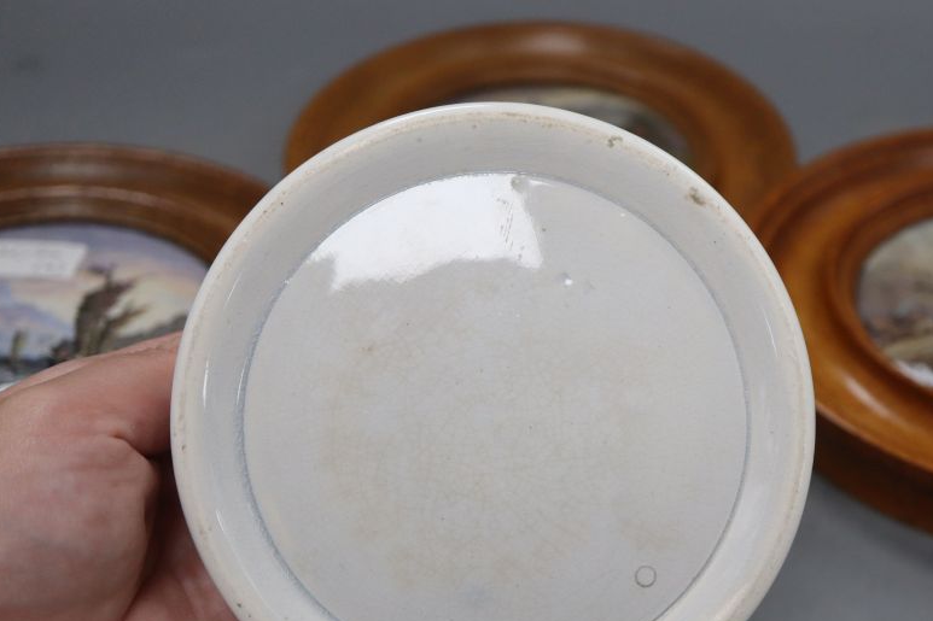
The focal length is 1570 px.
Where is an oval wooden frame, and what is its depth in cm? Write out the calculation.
Pixel: (567, 58)
Edges: (328, 83), (785, 123)
Size in the image = √((785 - 328)² + (123 - 83)²) = 459 px
Real size ≈ 13.9 cm
Depth = focal length × real size / size in the image = 1570 × 13.9 / 459 = 47.5 cm
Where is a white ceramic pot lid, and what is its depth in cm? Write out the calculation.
Pixel: (491, 422)
Edges: (182, 490), (805, 355)
Size in the image = √((805 - 182)² + (490 - 355)²) = 637 px
Real size ≈ 11.8 cm
Depth = focal length × real size / size in the image = 1570 × 11.8 / 637 = 29.1 cm
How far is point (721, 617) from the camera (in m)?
0.290
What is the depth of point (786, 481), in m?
0.291
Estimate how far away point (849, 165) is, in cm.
43.4
